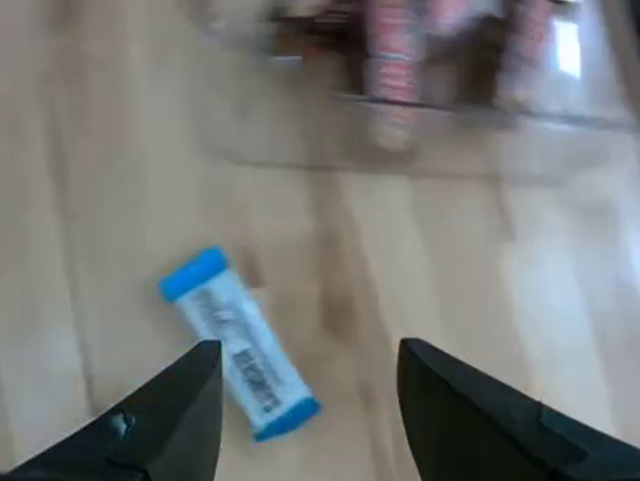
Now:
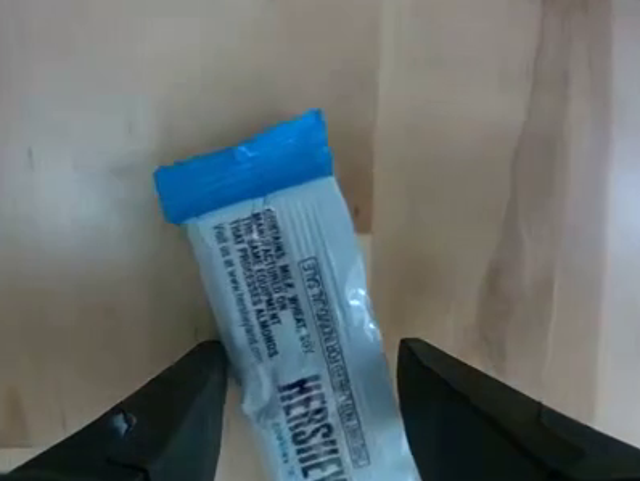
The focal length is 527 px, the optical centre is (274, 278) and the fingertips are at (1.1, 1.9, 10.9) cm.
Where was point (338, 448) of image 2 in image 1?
[266, 379]
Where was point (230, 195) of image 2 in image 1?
[190, 285]
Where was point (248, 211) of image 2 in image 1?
[198, 290]
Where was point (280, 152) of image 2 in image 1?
[206, 265]
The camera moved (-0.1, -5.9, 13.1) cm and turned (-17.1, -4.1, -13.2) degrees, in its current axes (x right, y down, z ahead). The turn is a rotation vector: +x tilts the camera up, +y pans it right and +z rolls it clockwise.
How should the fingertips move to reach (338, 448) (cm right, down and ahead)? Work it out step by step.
Match in image 1: (266, 379)
Lens distortion: small
Corrected for the turn = (266, 379) rotated by (17.1, 4.1, 13.2) degrees = (299, 222)
Disparity in y = 222 - 448 = -226 px
Pixels from centre = 222 - 278 = -56 px
Depth = (focal length × move down - pixels from centre × move ahead) / disparity = (527 × (-5.9) - (-56) × 13.1) / (-226) = (-3109.3 - (-733.6)) / (-226) = -2375.7 / (-226) = 10.5 cm
Right of the camera = (x - centre x) × depth / focal length = (338 - 274) × 10.5 / 527 = 1.3 cm
Down from the camera = (y - centre y) × depth / focal length = (448 - 278) × 10.5 / 527 = 3.4 cm
Offset = (right, down, depth) - fingertips = (1.3, 3.4, 10.5) - (1.1, 1.9, 10.9) = (0.2, 1.5, -0.4) cm
Between the fingers? maybe
